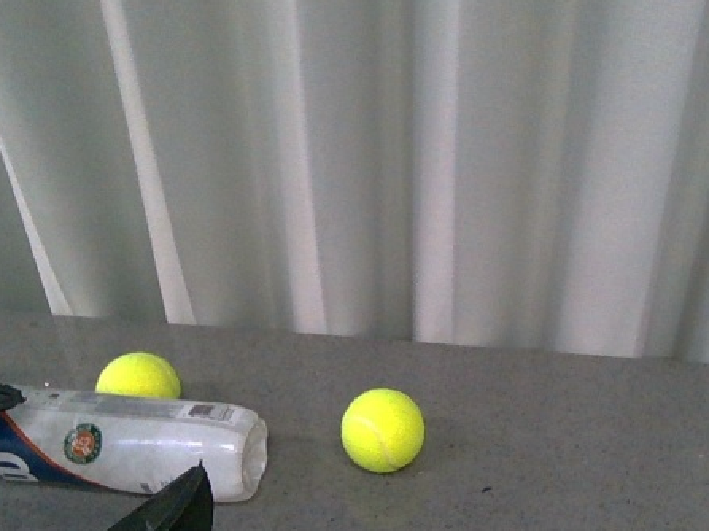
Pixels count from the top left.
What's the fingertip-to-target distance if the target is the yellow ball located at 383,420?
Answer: 16.0 inches
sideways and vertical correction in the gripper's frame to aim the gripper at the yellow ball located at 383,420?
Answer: 1.3 inches left; 9.1 inches down
